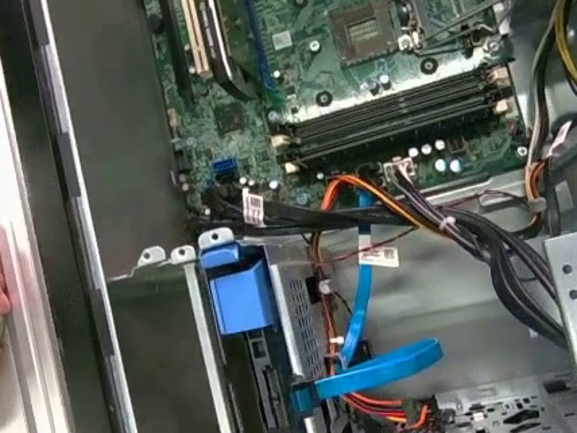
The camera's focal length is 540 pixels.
What's the camera depth reading for the point at pixel [256, 387]? Tell me briefly. That's 243mm.
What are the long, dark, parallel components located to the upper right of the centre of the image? Memory module slots
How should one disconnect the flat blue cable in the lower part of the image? Switch off the power, then grip the cable by its connector and pull gently rather than tugging on the flat blue part.
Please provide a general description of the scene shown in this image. The image shows the interior of an open desktop computer case. A green circuit board occupies the upper part of the view, with bundles of black, orange and blue cables running below it. A blue plastic piece is mounted beside a perforated metal housing near the lower centre.
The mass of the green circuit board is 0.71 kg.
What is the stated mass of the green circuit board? 0.71 kg
